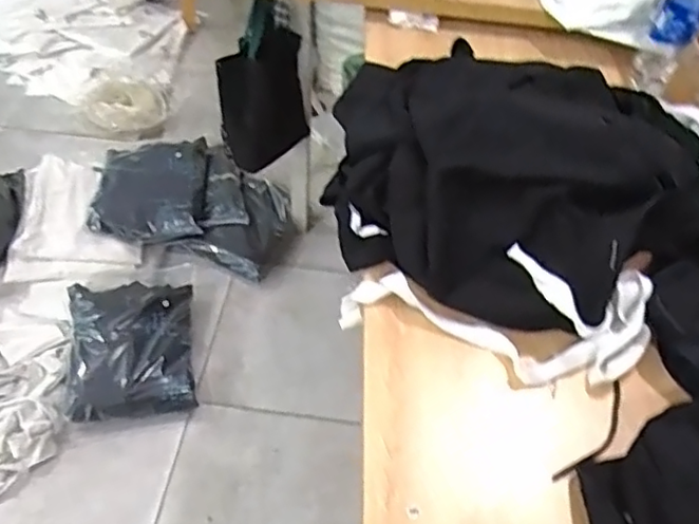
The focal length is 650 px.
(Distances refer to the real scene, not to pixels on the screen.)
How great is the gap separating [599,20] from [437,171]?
49.1 centimetres

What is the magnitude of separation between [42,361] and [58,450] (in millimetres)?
193

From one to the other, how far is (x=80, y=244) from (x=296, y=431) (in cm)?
65.7

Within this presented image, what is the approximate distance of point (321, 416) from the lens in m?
1.367

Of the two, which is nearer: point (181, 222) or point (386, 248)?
point (386, 248)

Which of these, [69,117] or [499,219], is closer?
[499,219]

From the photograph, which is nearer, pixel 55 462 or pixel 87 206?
pixel 55 462

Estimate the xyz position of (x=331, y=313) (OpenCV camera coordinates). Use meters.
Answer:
(-0.043, 0.119, 1.515)

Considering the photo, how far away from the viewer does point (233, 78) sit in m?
1.270

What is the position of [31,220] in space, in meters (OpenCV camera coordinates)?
(-0.764, -0.100, 1.569)

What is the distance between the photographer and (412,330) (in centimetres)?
61.2

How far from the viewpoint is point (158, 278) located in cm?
149.4

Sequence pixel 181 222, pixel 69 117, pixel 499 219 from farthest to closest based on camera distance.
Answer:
pixel 69 117, pixel 181 222, pixel 499 219

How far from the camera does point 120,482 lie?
4.115ft

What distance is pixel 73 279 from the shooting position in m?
1.448

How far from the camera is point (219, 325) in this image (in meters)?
1.447

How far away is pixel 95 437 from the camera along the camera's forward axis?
1.281 meters

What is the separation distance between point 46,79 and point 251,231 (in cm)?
94.8

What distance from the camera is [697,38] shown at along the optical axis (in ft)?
2.650

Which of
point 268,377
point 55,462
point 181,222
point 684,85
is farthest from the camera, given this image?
point 181,222

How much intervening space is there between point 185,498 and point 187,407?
17.4 centimetres

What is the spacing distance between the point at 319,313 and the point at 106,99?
3.128 ft

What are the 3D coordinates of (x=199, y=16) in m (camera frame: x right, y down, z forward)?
(-0.547, -0.893, 2.378)
